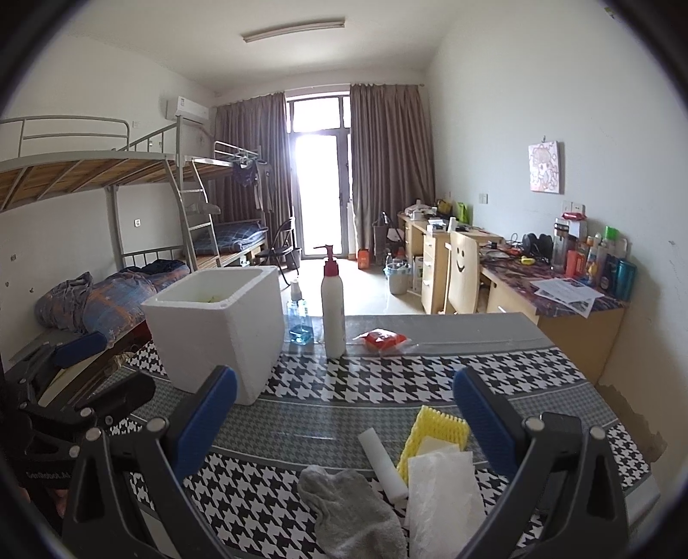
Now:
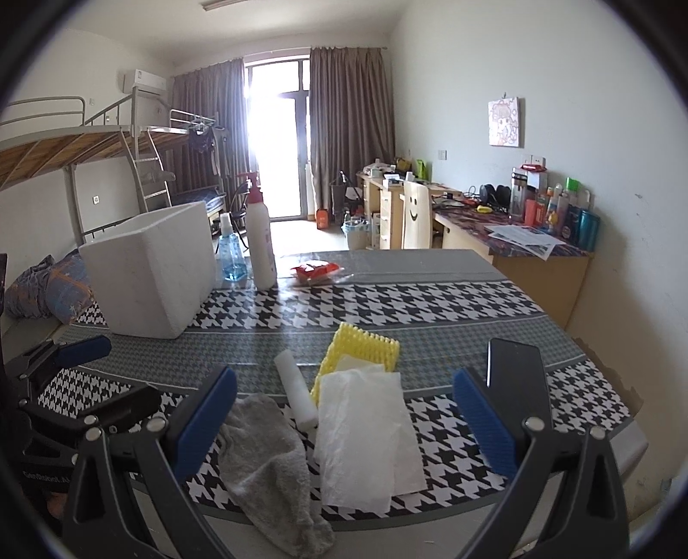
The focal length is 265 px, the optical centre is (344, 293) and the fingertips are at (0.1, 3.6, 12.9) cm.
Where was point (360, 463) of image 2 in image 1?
[444, 528]
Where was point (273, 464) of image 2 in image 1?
[373, 533]
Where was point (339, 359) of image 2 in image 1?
[422, 440]
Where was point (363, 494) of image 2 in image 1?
[446, 550]
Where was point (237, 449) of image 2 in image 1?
[333, 519]
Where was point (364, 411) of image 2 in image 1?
[447, 487]
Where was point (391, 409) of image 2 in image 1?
[466, 483]
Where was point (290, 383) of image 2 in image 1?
[377, 461]
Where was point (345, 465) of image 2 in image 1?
[433, 531]
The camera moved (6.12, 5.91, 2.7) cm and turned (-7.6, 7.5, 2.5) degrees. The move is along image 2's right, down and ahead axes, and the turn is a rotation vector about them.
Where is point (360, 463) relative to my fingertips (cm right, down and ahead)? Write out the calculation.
Same point in image 1: (444, 528)
Lens distortion: too large to triangulate
Depth ≈ 15.3 cm
Right of the camera ≈ 1.1 cm
Down from the camera ≈ 11.6 cm
From the fingertips = (right, down, depth) - fingertips = (1.1, 11.6, 15.3) - (0.1, 3.6, 12.9) = (1.0, 8.0, 2.4) cm
If I closed now, would that point be between the fingertips? no
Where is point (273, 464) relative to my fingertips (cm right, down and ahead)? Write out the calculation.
Same point in image 1: (373, 533)
Lens distortion: too large to triangulate
Depth ≈ 15.4 cm
Right of the camera ≈ -5.1 cm
Down from the camera ≈ 12.1 cm
From the fingertips = (right, down, depth) - fingertips = (-5.1, 12.1, 15.4) - (0.1, 3.6, 12.9) = (-5.2, 8.5, 2.5) cm
If I closed now, would that point be between the fingertips? no
